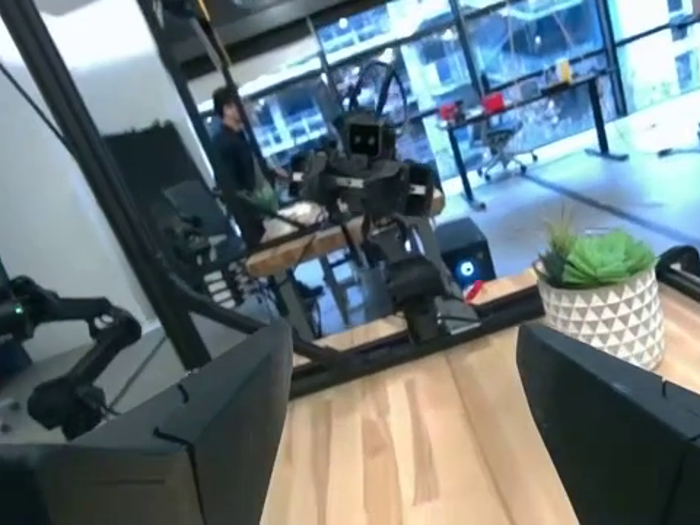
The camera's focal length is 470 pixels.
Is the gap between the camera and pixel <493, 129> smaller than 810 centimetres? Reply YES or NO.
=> YES
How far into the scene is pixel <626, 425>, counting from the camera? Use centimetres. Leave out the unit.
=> 6.9
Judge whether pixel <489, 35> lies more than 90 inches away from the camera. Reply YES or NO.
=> YES
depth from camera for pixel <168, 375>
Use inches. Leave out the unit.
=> 144.6
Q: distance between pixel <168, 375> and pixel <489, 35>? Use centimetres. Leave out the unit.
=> 382.9
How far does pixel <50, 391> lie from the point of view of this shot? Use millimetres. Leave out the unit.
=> 818
